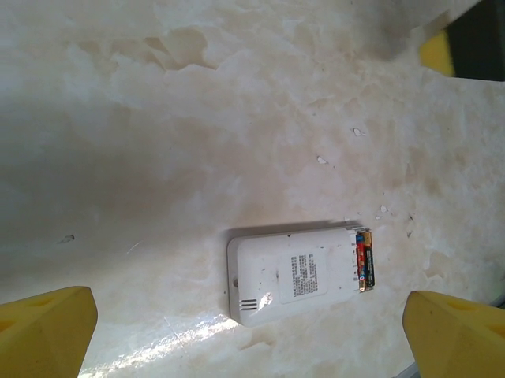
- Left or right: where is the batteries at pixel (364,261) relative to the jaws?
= right
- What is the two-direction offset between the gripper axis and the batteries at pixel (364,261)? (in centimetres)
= right by 8.8; down by 8.0
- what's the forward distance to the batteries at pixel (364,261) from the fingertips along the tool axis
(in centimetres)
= 12.1
